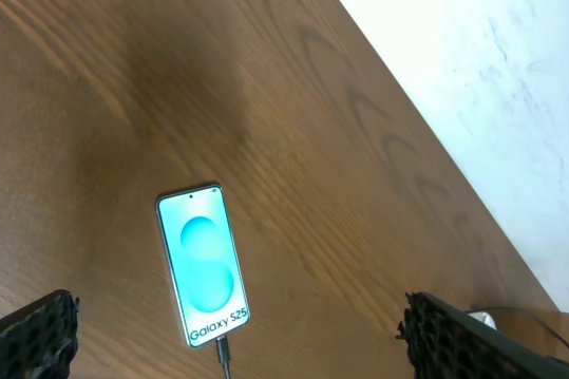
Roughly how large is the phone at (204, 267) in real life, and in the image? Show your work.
True span ≈ 14.6 cm
Edge pixels: (186, 190), (220, 335)
Span in pixels = √((220 − 186)² + (335 − 190)²) = 149 px
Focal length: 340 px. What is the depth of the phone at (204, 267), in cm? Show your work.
Distance = focal length × true span ÷ span in pixels = 340 × 14.6 ÷ 149 = 33.3 cm
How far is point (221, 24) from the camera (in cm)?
37.5
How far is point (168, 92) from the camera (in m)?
0.335
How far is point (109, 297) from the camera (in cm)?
29.2
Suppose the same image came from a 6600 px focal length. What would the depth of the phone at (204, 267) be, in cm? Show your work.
Distance = focal length × true span ÷ span in pixels = 6600 × 14.6 ÷ 149 = 646.7 cm
